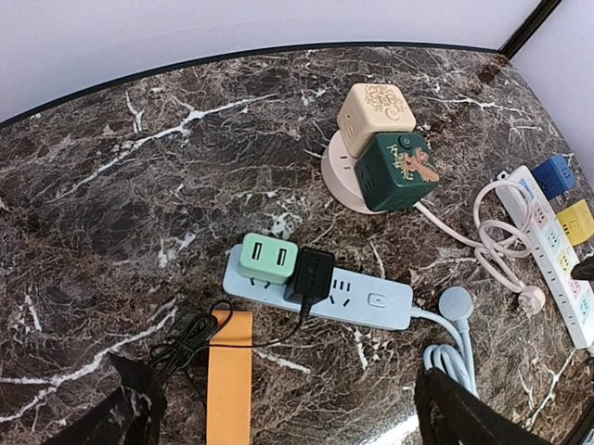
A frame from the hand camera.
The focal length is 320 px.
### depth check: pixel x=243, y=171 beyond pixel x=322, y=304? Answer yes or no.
Yes.

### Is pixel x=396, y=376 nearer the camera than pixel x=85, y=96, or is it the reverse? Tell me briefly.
Pixel x=396, y=376 is the nearer one.

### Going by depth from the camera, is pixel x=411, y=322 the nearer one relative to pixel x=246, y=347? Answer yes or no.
No.

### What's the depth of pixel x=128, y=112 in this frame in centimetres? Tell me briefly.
Around 32.5 cm.

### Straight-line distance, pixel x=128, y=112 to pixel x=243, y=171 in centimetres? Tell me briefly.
Roughly 16.0 cm in a straight line.

